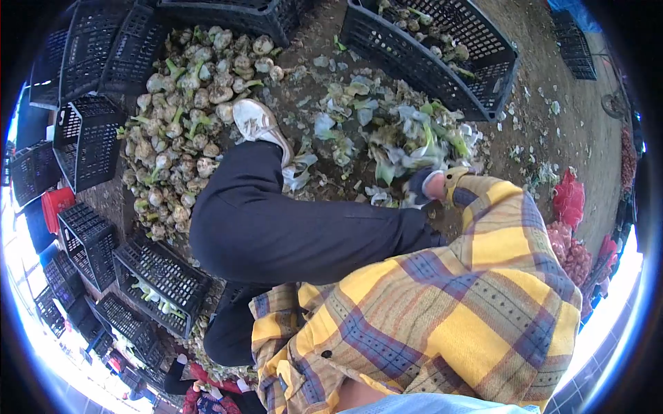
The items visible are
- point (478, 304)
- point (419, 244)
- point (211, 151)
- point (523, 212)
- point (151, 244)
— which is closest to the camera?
point (478, 304)

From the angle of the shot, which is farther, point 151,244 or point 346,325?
point 151,244

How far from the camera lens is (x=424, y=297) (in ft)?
0.510

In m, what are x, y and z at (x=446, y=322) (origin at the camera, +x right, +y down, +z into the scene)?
(0.092, 0.091, 0.126)

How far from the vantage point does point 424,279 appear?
0.624ft

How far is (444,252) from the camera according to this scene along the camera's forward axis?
0.199m

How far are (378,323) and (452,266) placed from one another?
0.312 feet

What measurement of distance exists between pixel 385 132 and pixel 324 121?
17.2cm

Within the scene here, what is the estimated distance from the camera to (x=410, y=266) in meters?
0.212

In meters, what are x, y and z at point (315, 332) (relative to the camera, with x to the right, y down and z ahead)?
(-0.016, 0.170, 0.244)

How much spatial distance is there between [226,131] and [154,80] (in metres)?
0.342

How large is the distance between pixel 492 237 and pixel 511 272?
0.284ft

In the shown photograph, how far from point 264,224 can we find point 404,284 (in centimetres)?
16.0

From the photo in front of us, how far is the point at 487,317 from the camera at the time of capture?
0.348 feet

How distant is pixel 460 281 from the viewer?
0.139 metres

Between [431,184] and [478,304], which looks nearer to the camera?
[478,304]

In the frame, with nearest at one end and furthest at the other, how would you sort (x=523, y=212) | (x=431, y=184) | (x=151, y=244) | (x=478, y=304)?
(x=478, y=304) < (x=523, y=212) < (x=431, y=184) < (x=151, y=244)

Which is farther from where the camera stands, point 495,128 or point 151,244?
point 151,244

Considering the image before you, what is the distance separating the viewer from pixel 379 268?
23.0 centimetres

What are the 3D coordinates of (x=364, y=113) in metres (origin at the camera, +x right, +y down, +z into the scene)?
(0.107, -0.263, 0.564)

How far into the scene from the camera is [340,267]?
0.876ft

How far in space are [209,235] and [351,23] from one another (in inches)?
20.45

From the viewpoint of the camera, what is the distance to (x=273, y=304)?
1.236 ft
